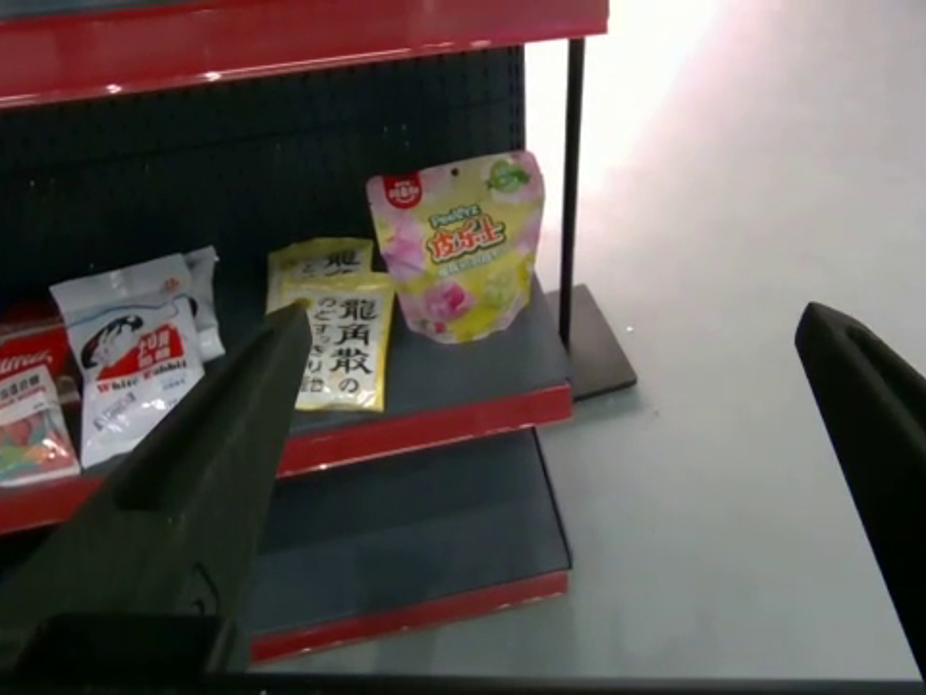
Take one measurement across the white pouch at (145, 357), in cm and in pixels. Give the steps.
Physical span: about 11.8 cm
Edge pixels: (81, 370), (196, 348)
Span in pixels = sqrt((196 - 81)^2 + (370 - 348)^2) = 117 px
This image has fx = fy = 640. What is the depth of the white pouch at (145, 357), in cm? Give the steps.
Depth = focal length * physical span / span in pixels = 640 * 11.8 / 117 = 64.5 cm
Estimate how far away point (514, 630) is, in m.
1.043
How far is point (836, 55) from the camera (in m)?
2.195
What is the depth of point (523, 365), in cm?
71.1
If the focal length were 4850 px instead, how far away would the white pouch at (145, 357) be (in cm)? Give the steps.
Depth = focal length * physical span / span in pixels = 4850 * 11.8 / 117 = 489.1 cm
